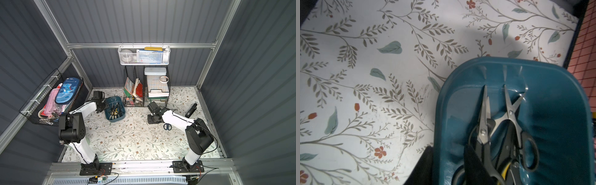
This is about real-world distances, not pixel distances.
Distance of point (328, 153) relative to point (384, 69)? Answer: 118 mm
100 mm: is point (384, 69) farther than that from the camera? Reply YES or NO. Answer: YES
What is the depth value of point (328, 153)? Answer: 128 mm
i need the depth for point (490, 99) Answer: 154 mm
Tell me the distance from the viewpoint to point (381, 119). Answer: 139 mm
